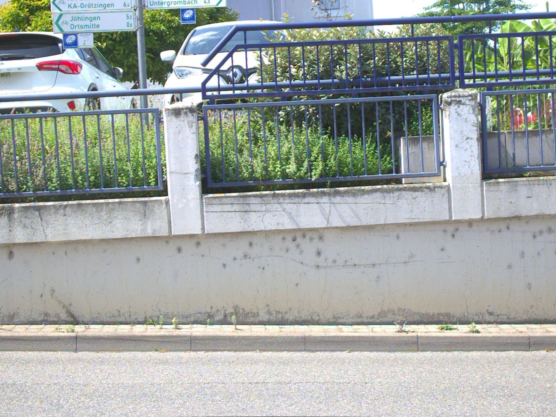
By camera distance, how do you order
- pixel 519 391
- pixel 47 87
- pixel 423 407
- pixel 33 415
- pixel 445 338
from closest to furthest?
pixel 33 415
pixel 423 407
pixel 519 391
pixel 445 338
pixel 47 87

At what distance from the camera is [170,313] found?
430 inches

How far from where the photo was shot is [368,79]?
11169 mm

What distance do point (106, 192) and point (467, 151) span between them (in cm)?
333

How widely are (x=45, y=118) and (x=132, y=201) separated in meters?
1.10

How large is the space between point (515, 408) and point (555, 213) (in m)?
3.16

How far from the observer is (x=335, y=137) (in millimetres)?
11885

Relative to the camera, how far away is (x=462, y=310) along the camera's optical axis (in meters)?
11.0

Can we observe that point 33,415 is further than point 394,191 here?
No

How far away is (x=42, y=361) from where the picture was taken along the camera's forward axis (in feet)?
32.9

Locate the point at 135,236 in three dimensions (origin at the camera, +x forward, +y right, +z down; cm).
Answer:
(1076, -129, 25)

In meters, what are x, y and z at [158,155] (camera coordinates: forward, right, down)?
(11.06, -1.11, -0.48)

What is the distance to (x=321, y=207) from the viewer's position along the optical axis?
10.8 m

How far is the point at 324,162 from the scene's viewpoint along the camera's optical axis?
10965 mm

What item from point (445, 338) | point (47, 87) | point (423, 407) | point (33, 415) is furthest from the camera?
point (47, 87)

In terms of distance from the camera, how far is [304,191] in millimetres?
11020

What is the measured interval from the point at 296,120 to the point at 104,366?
139 inches

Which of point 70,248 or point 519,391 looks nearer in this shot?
point 519,391

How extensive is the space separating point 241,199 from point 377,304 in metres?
1.59

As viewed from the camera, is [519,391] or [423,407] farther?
[519,391]

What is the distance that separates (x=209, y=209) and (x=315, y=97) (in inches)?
55.2

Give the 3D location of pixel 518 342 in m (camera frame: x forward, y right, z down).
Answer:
(10.56, 2.13, 1.18)

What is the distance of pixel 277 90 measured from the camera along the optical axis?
1115 centimetres
